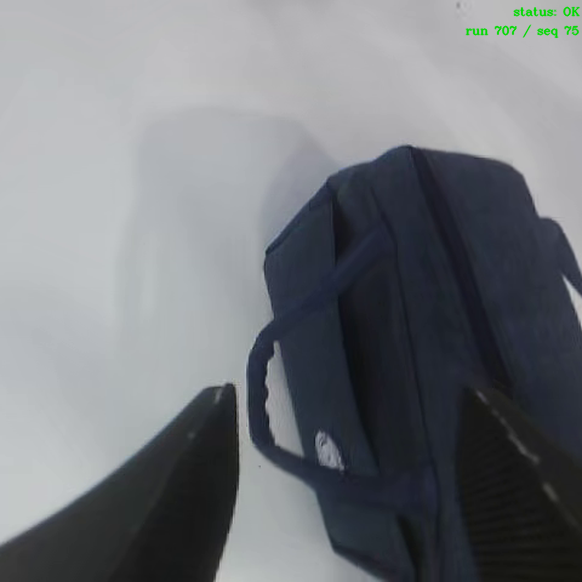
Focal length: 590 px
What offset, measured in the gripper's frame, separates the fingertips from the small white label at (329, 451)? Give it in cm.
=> left: 1.0 centimeters, down: 14.9 centimeters, forward: 19.1 centimeters
